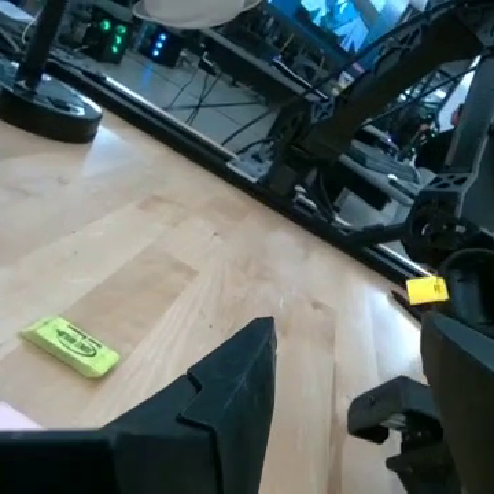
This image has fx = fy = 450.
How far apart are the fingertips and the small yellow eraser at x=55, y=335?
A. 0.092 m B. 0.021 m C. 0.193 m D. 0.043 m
C. 0.193 m
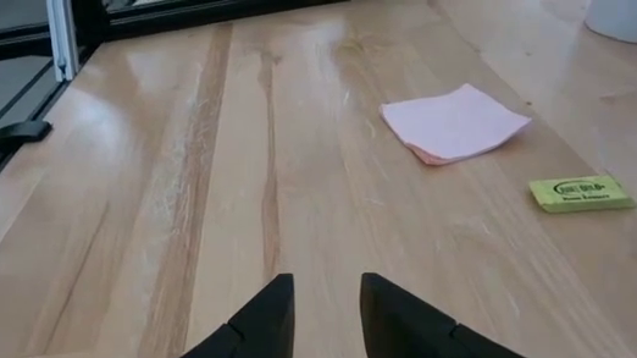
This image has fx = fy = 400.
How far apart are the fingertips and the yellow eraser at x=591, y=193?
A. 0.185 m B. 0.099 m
A. 0.185 m
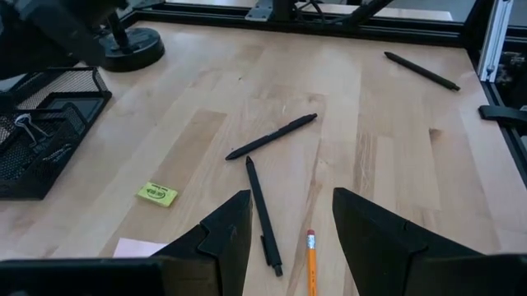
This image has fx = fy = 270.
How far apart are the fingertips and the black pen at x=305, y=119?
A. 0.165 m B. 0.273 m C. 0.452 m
B. 0.273 m
